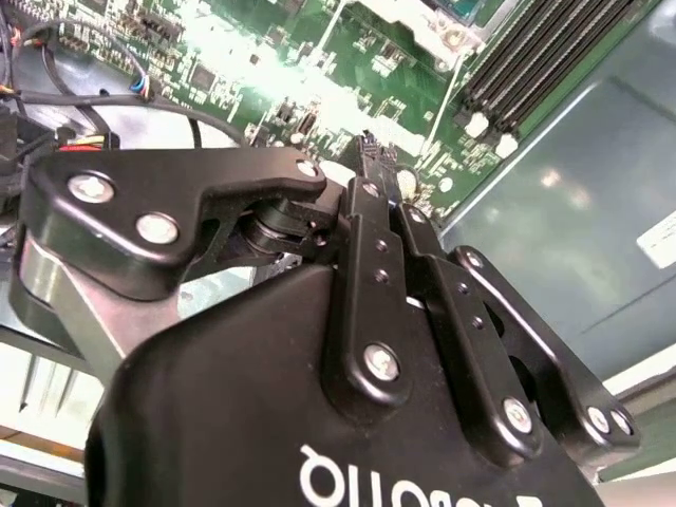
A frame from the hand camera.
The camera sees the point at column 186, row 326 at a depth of 2.6 inches.
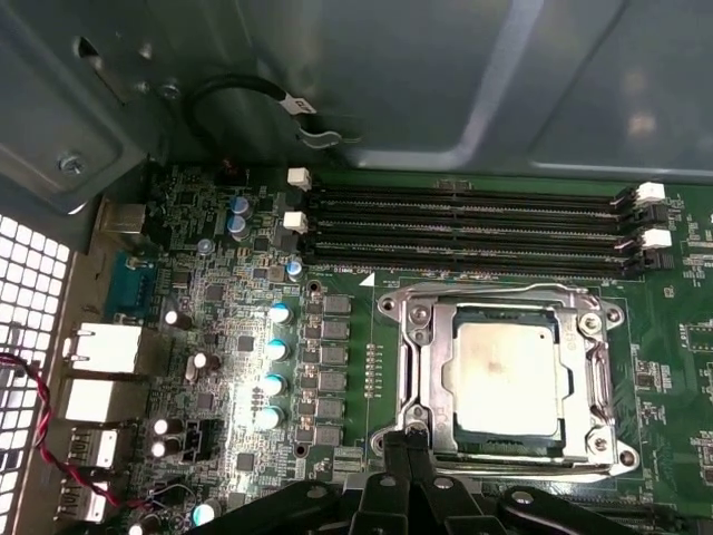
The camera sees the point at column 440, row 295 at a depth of 7.4 inches.
